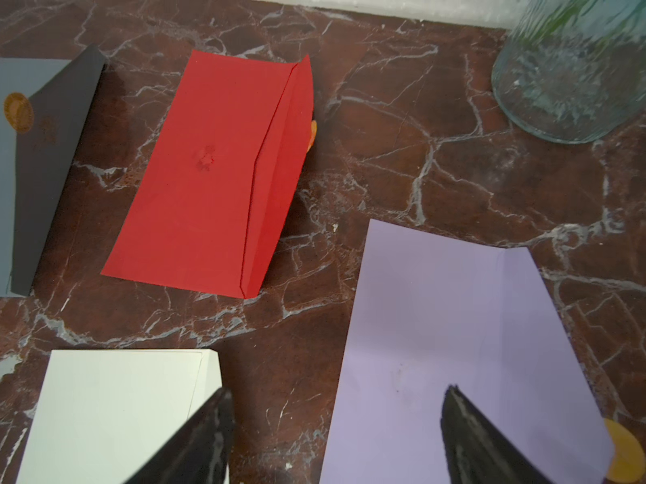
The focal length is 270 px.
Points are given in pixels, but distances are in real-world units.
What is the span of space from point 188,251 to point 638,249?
1.210ft

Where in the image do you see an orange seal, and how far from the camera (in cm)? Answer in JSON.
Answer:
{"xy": [623, 453], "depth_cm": 17.2}

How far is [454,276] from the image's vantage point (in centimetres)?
21.1

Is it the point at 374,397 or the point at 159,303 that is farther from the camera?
the point at 159,303

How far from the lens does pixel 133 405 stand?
0.191 metres

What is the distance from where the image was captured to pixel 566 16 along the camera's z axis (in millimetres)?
193

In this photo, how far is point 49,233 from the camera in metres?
0.230

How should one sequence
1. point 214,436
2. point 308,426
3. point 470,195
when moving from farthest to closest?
point 470,195, point 308,426, point 214,436

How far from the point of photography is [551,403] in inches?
7.18

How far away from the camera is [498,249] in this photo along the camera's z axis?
216 millimetres

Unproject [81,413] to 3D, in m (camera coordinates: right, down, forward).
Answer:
(-0.162, 0.108, 0.190)

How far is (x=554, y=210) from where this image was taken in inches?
8.88

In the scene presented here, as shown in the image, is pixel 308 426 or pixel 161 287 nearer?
pixel 308 426

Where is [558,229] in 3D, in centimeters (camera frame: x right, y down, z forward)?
(19.9, -1.0, 22.0)

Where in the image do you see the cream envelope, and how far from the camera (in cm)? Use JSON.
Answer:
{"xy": [124, 410], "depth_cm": 19.0}

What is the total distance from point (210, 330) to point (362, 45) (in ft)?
0.969

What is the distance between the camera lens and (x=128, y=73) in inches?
11.07

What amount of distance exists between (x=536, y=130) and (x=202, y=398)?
348mm

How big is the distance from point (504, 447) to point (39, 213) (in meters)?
0.311
